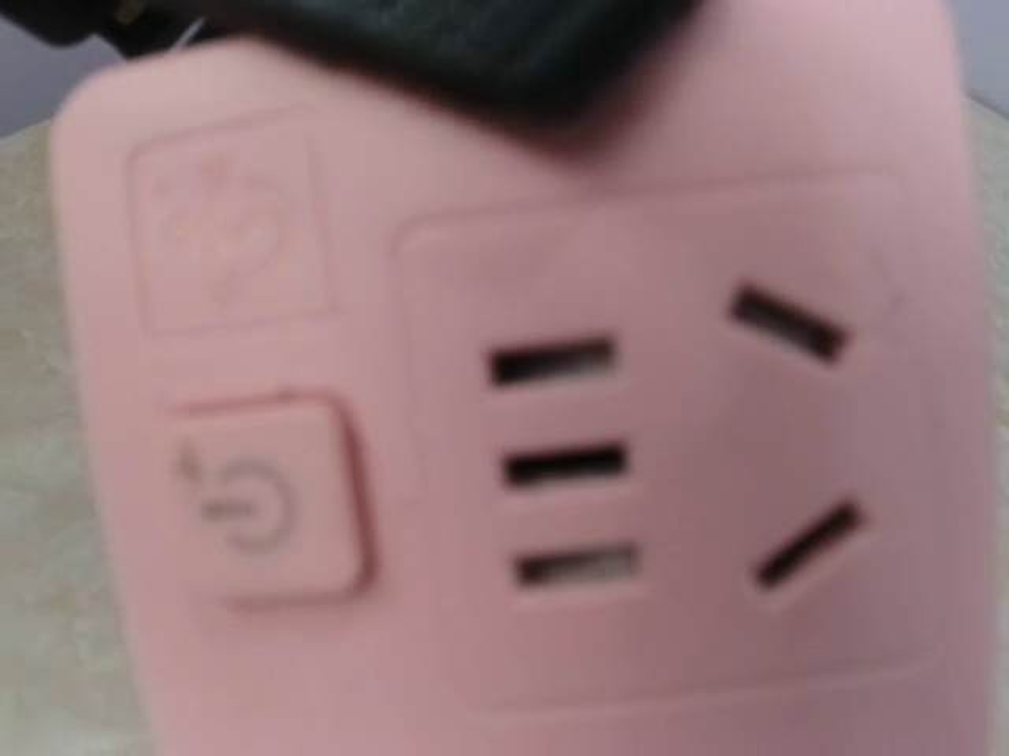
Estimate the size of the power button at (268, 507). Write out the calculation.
Actual span ≈ 1.1 cm
Edges: (262, 404), (274, 599)
Span in the image = sqrt((274 - 262)^2 + (599 - 404)^2) = 195 px
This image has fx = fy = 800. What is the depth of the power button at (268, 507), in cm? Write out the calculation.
Distance = focal length * actual span / span in the image = 800 * 1.1 / 195 = 4.5 cm
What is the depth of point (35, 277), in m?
0.374
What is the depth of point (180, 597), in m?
0.046
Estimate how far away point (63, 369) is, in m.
0.335
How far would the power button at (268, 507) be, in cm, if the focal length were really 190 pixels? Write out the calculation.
Distance = focal length * actual span / span in the image = 190 * 1.1 / 195 = 1.1 cm
